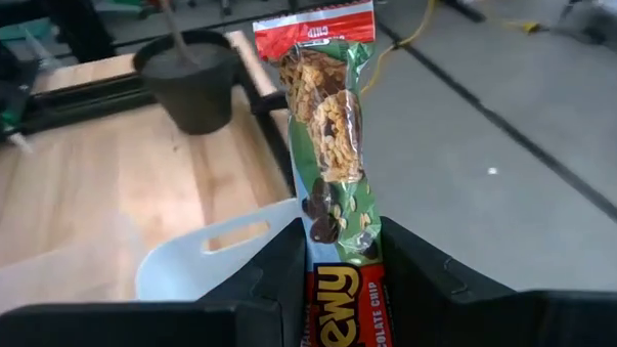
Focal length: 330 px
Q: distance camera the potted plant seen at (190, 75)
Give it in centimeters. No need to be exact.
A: Somewhere near 36 cm.
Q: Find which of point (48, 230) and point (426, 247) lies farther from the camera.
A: It would be point (48, 230).
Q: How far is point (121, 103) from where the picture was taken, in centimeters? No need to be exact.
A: I'd say 48 cm.
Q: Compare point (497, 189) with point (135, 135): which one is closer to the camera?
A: Going with point (135, 135).
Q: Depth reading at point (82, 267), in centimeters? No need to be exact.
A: Estimated at 32 cm.
